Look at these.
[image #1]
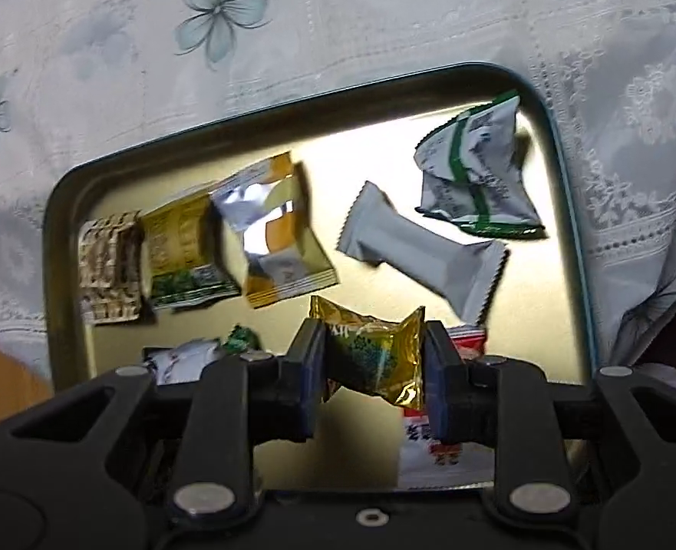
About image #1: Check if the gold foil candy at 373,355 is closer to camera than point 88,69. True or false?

True

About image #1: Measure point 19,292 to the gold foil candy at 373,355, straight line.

About 17.1 in

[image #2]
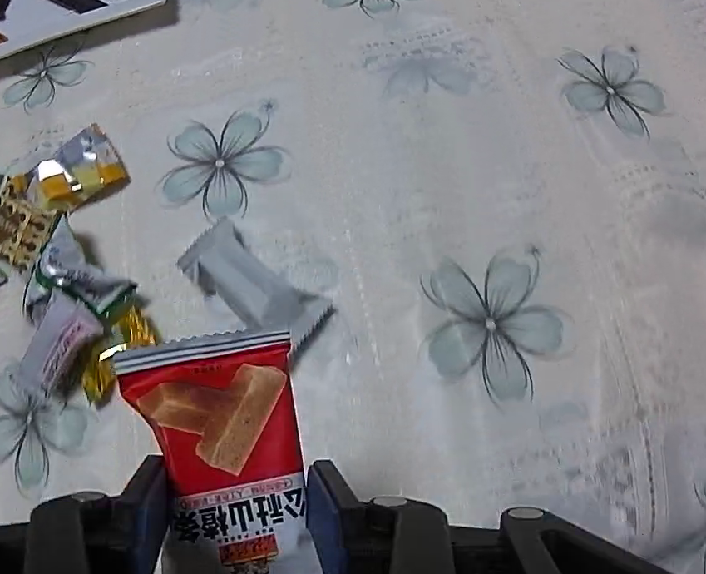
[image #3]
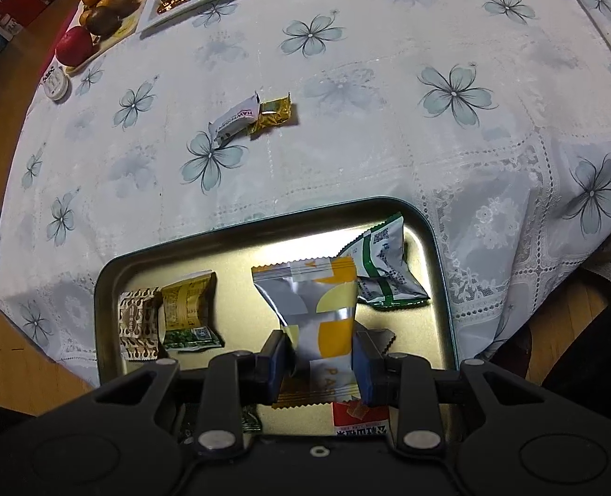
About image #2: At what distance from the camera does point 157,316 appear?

About 12.7 in

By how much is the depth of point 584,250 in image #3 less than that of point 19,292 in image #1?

8.2 in

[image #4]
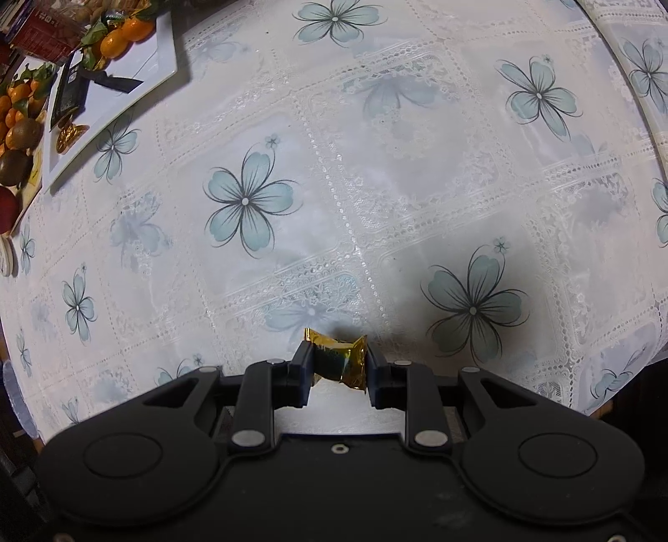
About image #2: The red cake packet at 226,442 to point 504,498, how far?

About 6.9 in

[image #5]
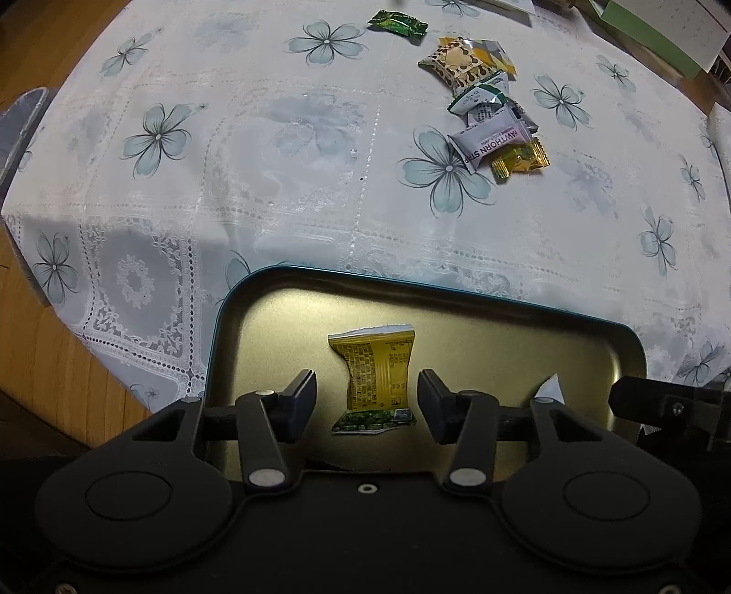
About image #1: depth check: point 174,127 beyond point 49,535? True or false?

True

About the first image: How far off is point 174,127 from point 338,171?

About 4.8 in

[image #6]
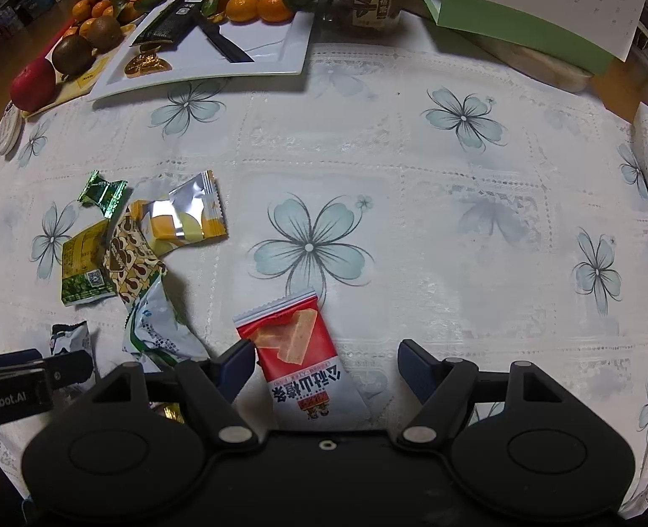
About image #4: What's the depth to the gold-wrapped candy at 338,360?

About 5.5 in

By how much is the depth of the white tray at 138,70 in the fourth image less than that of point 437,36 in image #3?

3.2 in

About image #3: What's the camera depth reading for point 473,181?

About 10.5 in

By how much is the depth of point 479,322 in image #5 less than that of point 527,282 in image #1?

1.7 in

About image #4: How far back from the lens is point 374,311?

About 8.3 in

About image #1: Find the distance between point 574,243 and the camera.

About 9.6 in

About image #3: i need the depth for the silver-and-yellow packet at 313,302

About 5.9 in

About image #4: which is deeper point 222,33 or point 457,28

Point 222,33

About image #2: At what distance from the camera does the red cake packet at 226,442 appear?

About 5.5 in

